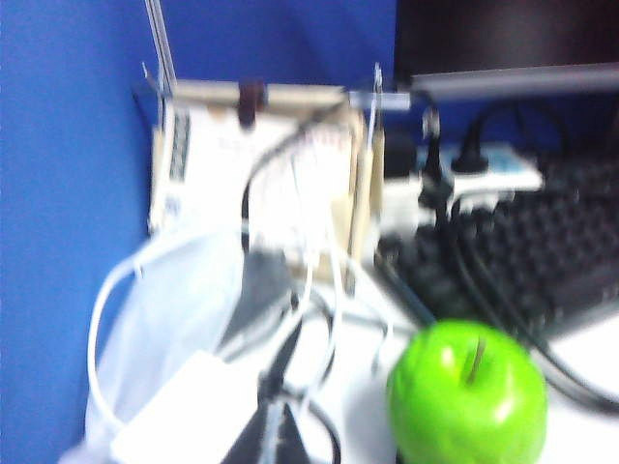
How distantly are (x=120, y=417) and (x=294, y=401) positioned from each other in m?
0.103

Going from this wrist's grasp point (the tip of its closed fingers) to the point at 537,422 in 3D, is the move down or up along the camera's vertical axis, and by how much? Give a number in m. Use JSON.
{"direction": "down", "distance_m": 0.048}

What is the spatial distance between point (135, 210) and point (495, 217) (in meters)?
0.312

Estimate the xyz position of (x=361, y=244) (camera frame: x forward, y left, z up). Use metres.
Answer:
(0.361, -0.036, -0.009)

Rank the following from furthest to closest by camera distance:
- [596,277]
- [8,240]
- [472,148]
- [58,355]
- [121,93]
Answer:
[472,148] → [121,93] → [596,277] → [58,355] → [8,240]

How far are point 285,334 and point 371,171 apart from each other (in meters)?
0.162

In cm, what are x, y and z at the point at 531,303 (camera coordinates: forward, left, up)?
(30.3, -14.7, -4.8)

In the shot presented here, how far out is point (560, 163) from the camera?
52.1 cm

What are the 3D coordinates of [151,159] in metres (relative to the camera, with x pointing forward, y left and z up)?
(0.427, 0.161, 0.071)

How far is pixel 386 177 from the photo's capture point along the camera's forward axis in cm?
47.2

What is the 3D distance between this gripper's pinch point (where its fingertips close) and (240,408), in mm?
157

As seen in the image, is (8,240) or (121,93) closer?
(8,240)

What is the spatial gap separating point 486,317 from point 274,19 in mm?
376

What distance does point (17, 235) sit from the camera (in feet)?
0.727

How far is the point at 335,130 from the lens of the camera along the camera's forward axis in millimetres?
347

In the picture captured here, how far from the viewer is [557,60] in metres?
0.376

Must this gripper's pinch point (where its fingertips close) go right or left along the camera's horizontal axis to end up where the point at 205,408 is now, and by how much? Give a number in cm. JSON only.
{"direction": "left", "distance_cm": 5.1}

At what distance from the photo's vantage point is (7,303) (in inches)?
8.24

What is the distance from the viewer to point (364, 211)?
35.8 centimetres

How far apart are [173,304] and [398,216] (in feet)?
0.826

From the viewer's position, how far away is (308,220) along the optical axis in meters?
0.359

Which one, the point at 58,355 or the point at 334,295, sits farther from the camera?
the point at 334,295

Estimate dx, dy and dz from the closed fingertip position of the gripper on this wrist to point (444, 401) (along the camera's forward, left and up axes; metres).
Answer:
(0.107, -0.067, -0.039)

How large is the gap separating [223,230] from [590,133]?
0.477 metres

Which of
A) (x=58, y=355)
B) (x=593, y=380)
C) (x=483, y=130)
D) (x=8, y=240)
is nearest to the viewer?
(x=8, y=240)

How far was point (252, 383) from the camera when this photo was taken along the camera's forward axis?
0.250 metres

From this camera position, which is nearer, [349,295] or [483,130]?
[349,295]
